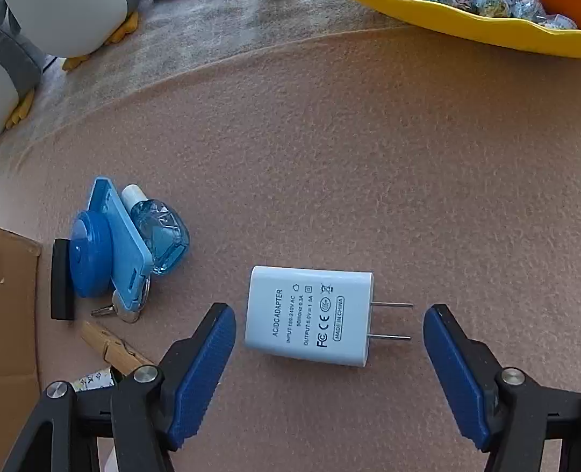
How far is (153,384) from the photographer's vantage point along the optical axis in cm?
7.3

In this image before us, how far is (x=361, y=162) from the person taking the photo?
0.150 metres

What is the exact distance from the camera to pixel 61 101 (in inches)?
9.81

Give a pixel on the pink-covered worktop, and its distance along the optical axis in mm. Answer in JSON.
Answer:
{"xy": [488, 198], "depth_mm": 130}

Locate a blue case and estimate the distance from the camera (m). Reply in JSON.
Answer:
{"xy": [119, 244], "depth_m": 0.157}

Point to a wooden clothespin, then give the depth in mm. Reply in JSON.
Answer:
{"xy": [115, 349], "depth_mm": 152}

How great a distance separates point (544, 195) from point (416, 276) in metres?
0.075

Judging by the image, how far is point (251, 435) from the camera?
0.135 meters

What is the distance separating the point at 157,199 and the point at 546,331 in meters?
0.208

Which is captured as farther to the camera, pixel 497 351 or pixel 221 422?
pixel 221 422

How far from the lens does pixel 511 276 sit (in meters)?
0.120

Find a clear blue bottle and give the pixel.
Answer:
[160,238]

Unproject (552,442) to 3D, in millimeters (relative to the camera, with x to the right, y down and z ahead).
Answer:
(116, 99, 95)

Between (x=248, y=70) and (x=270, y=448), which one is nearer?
(x=270, y=448)

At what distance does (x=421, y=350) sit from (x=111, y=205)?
0.172m

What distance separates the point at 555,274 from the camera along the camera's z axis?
113 mm

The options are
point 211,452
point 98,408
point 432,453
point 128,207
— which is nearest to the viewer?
point 98,408

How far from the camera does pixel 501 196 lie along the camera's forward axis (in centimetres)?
12.8

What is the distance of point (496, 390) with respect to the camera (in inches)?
2.50

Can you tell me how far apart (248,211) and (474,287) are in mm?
110

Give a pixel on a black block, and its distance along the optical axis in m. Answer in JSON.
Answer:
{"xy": [61, 281], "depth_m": 0.174}

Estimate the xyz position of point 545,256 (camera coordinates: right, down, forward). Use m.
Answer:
(0.113, 0.011, 0.116)
